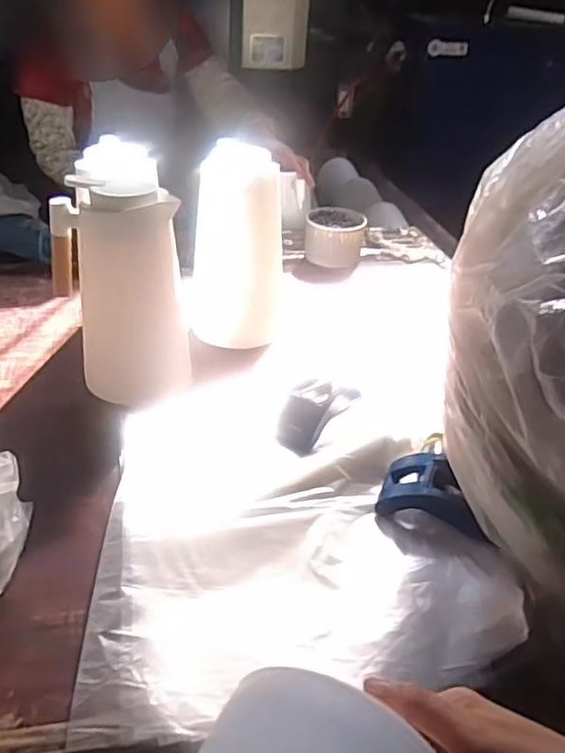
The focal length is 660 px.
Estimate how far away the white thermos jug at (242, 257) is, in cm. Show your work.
Edges: (248, 143), (227, 350)
Real size ~ 28.1 cm
Size in the image = sqrt((248 - 227)**2 + (350 - 143)**2) = 208 px
Distance from the camera = focal length * real size / size in the image = 660 * 28.1 / 208 = 89.2 cm
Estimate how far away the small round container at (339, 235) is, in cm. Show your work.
Edges: (335, 207), (335, 271)
Real size ~ 11.4 cm
Size in the image = 271 - 207 = 64 px
Distance from the camera = focal length * real size / size in the image = 660 * 11.4 / 64 = 117.6 cm
